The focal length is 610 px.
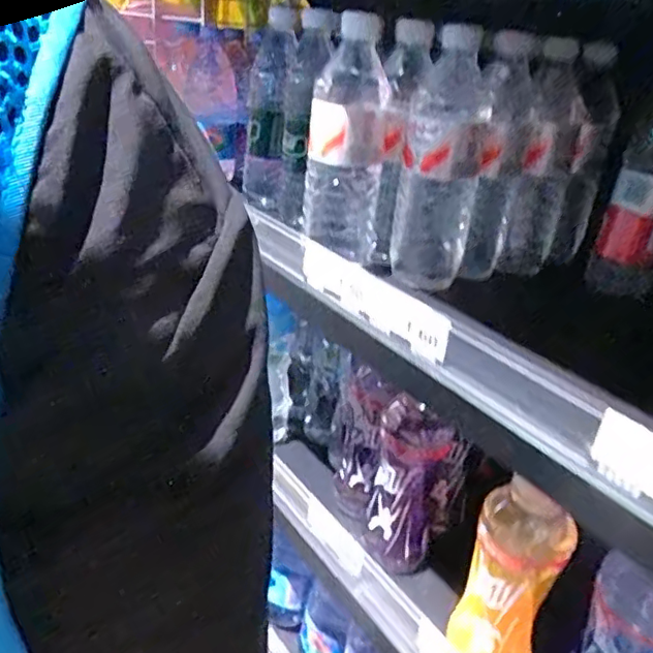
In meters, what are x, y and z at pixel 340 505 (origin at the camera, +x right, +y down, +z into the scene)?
(0.016, 0.203, 0.693)

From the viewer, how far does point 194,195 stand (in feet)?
0.73

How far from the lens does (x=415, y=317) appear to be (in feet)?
1.52

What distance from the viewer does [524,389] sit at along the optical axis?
1.310 ft

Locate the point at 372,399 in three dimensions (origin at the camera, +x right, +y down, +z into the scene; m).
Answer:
(0.046, 0.073, 0.614)

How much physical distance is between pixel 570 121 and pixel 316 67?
26.2 centimetres

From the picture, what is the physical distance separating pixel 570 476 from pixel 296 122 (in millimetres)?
472

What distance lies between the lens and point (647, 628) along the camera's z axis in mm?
406

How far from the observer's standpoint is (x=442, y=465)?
25.32 inches

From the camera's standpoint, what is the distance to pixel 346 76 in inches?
21.00

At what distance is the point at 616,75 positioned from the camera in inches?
24.56

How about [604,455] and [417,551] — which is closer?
[604,455]

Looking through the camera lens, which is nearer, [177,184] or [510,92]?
[177,184]

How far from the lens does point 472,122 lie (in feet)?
1.68

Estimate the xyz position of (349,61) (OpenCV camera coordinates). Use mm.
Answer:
(20, -232, 535)

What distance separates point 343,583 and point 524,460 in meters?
0.30

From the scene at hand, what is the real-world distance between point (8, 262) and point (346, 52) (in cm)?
43.2

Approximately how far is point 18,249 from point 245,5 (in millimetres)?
916

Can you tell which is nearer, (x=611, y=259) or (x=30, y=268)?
(x=30, y=268)

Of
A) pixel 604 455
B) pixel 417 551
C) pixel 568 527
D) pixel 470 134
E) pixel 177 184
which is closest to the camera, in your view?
pixel 177 184

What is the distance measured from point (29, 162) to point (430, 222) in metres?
0.43

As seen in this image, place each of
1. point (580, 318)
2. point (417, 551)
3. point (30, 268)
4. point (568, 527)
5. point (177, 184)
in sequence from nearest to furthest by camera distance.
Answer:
point (30, 268), point (177, 184), point (568, 527), point (417, 551), point (580, 318)

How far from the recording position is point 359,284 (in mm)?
515
